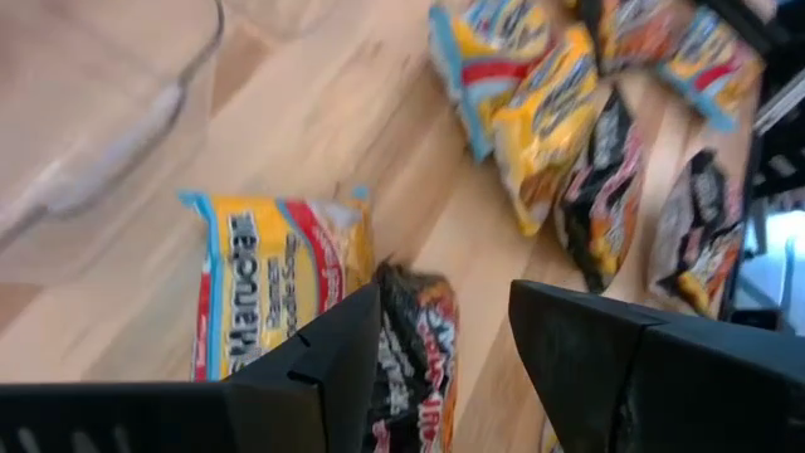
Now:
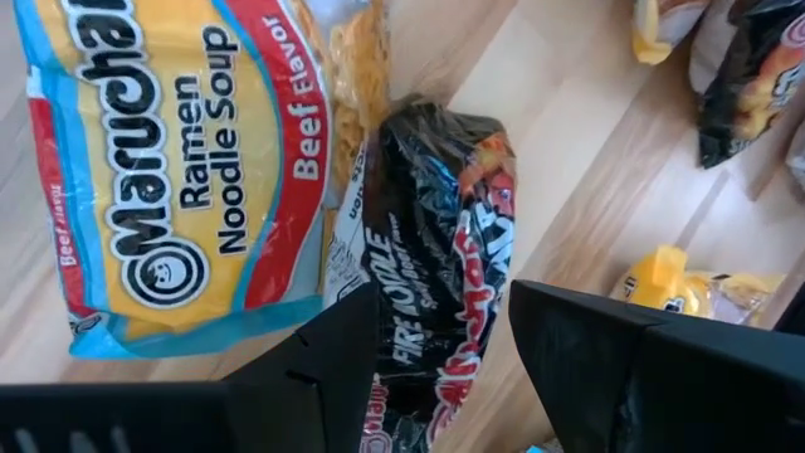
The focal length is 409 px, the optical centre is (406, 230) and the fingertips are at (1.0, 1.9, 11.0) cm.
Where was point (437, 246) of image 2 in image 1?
[411, 334]
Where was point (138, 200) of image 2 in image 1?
[244, 325]
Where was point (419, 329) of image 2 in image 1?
[405, 389]
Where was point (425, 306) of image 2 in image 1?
[407, 374]
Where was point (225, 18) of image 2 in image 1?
[296, 230]
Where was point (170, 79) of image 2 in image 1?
[265, 260]
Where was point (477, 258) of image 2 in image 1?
[432, 339]
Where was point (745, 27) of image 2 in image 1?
[568, 211]
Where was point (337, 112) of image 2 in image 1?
[348, 272]
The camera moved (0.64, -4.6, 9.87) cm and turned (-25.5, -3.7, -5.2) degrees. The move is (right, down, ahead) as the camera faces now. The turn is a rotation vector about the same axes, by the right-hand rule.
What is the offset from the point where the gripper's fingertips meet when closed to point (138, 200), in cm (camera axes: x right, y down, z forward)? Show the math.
Match in image 1: (244, 325)
Lens distortion: small
Corrected for the turn = (244, 325) rotated by (25.5, 3.7, 5.2) degrees = (274, 126)
Disparity in x = 274 − 138 = 136 px
Pixels from centre = 274 − 406 = -132 px
Depth = (focal length × move right − pixels from centre × move ahead) ÷ disparity = (409 × 0.64 − (-132) × 9.87) ÷ 136 = (261.76 − (-1302.84)) ÷ 136 = 1564.6 ÷ 136 = 11.5 cm
Right of the camera = (x − centre x) × depth ÷ focal length = (138 − 406) × 11.5 ÷ 409 = -7.5 cm
Down from the camera = (y − centre y) × depth ÷ focal length = (200 − 230) × 11.5 ÷ 409 = -0.8 cm
Offset = (right, down, depth) − fingertips = (-7.5, -0.8, 11.5) − (1.0, 1.9, 11.0) = (-8.5, -2.7, 0.5) cm
Between the fingers? no
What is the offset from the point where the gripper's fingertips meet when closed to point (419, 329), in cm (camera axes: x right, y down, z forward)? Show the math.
Match in image 1: (405, 389)
Lens distortion: small
Corrected for the turn = (405, 389) rotated by (25.5, 3.7, 5.2) degrees = (426, 200)
Disparity in y = 200 − 329 = -129 px
Pixels from centre = 200 − 230 = -30 px
Depth = (focal length × move down − pixels from centre × move ahead) ÷ disparity = (409 × (-4.6) − (-30) × 9.87) ÷ (-129) = (-1881.4 − (-296.1)) ÷ (-129) = -1585.3 ÷ (-129) = 12.3 cm
Right of the camera = (x − centre x) × depth ÷ focal length = (419 − 406) × 12.3 ÷ 409 = 0.4 cm
Down from the camera = (y − centre y) × depth ÷ focal length = (329 − 230) × 12.3 ÷ 409 = 3.0 cm
Offset = (right, down, depth) − fingertips = (0.4, 3.0, 12.3) − (1.0, 1.9, 11.0) = (-0.6, 1.1, 1.3) cm
Between the fingers? maybe
